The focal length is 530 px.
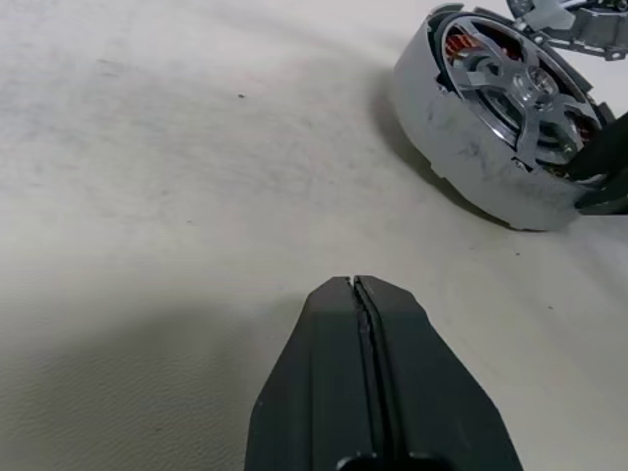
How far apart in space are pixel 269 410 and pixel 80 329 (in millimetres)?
54

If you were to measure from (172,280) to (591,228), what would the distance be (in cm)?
16.3

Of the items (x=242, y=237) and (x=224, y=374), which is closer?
(x=224, y=374)

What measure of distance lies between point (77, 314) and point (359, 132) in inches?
4.55

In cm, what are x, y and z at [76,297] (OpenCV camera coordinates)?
(-4.8, 1.3, 10.6)

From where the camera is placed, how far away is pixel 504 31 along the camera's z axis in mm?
194

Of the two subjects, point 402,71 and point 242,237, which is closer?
point 242,237

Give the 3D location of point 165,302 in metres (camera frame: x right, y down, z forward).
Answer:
(-0.032, 0.014, 0.112)

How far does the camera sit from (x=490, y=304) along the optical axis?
14.7 cm

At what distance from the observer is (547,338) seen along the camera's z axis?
0.14 metres

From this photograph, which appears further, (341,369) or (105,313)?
(105,313)

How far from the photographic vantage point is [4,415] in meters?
0.09

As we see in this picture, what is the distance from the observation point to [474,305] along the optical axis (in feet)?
0.48

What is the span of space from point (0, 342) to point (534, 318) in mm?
132

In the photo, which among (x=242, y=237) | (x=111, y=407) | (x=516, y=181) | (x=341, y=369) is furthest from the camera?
(x=516, y=181)

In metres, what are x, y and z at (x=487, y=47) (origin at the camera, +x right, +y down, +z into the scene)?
(0.062, -0.067, 0.187)

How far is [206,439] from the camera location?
0.10 m

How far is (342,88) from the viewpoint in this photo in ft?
0.66

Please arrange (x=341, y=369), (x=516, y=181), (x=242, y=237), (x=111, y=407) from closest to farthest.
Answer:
(x=341, y=369)
(x=111, y=407)
(x=242, y=237)
(x=516, y=181)

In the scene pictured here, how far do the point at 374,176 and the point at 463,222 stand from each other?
33 millimetres

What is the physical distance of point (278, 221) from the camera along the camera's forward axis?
5.51 inches

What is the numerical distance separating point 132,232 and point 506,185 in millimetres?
114

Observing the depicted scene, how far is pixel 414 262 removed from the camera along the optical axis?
0.15 m
